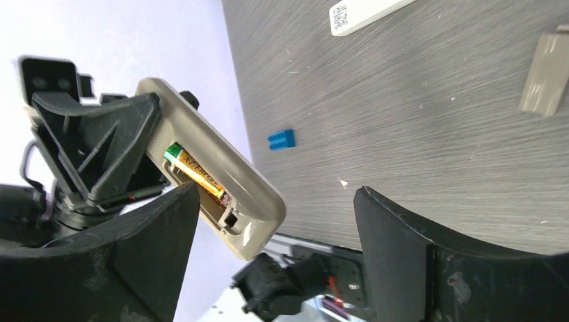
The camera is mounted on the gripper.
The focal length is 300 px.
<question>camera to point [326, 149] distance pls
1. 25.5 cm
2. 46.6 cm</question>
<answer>2</answer>
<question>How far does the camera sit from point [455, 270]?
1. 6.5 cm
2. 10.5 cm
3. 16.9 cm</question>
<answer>1</answer>
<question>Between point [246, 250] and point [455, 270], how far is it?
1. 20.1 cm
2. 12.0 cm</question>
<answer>2</answer>
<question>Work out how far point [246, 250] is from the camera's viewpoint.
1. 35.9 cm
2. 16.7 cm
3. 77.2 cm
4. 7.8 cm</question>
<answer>2</answer>
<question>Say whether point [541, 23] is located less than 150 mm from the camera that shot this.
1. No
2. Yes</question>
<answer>1</answer>
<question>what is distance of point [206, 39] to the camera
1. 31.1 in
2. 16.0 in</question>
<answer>1</answer>
